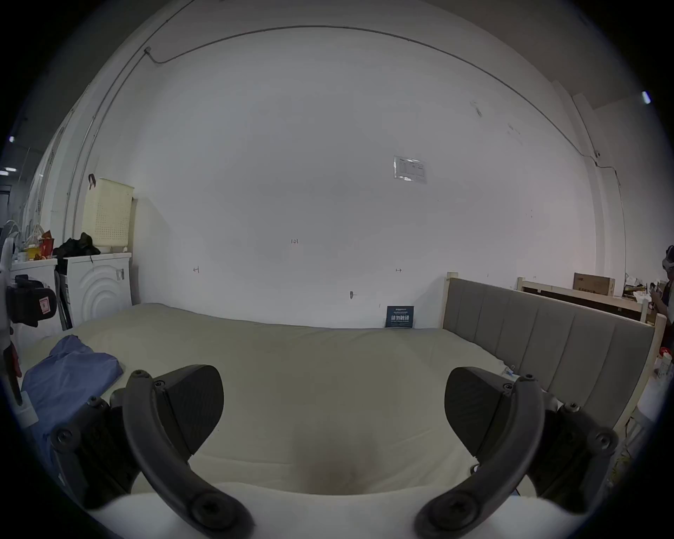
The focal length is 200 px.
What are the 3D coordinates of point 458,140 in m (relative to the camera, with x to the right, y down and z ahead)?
(0.898, -0.963, 1.095)

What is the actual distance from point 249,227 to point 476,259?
4.871ft

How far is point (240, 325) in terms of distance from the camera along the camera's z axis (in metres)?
0.983

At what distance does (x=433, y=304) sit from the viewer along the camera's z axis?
3.843ft

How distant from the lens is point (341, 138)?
3.438ft

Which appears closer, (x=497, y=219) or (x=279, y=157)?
(x=279, y=157)

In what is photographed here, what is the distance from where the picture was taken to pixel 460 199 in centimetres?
113.3

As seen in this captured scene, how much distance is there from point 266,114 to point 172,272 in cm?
121.4

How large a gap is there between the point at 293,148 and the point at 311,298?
2.942 feet

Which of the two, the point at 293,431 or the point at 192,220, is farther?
the point at 192,220

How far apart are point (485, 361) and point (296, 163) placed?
53.18 inches

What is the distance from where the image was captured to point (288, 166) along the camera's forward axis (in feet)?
3.419

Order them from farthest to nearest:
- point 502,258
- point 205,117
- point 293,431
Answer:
1. point 502,258
2. point 205,117
3. point 293,431

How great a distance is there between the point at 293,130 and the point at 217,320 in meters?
1.218

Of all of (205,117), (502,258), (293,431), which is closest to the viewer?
(293,431)

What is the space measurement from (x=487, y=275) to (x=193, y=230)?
6.662ft

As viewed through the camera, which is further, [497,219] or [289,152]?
[497,219]

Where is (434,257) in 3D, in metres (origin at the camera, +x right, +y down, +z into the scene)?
(0.609, -0.081, 1.150)

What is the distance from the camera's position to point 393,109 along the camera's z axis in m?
1.046

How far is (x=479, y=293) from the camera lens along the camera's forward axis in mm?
796

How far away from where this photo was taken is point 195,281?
1058 millimetres

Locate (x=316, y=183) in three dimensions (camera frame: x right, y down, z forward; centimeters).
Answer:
(-11.8, -49.6, 106.5)

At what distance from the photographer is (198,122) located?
0.946m
